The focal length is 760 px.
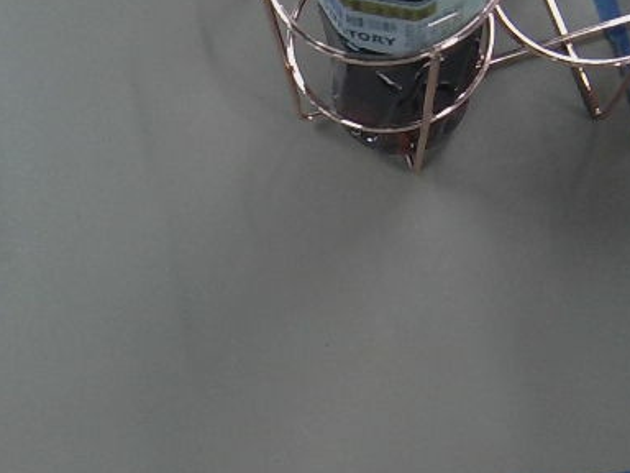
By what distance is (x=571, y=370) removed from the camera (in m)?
0.342

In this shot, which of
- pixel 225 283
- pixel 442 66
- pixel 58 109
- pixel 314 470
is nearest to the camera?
pixel 442 66

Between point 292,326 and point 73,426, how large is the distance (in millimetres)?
118

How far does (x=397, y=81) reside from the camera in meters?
0.297

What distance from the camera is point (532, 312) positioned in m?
0.350

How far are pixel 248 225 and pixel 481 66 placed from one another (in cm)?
13.0

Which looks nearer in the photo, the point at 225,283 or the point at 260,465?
the point at 260,465

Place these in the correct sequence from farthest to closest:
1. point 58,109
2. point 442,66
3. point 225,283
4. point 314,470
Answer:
point 58,109, point 225,283, point 314,470, point 442,66

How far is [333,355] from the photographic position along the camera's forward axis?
355 millimetres

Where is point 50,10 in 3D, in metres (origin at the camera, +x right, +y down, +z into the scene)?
(-0.147, -0.125, 0.423)

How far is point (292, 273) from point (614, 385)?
0.495 feet

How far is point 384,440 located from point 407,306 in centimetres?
6.2

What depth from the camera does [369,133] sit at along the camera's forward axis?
35.7 cm

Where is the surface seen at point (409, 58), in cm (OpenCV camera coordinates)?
(3.2, -6.2, 27.3)

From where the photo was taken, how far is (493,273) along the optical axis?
35.7 centimetres

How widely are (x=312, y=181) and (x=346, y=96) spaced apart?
2.40 inches

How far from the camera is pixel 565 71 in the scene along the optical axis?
0.379 m

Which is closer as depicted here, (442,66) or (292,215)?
(442,66)

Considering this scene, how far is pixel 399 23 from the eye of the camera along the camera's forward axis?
0.257m

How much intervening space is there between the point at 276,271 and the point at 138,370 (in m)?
0.082

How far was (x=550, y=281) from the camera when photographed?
1.159 ft

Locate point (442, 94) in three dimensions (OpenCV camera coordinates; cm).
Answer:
(5.1, -5.7, 32.0)

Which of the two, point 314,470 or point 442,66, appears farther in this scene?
point 314,470
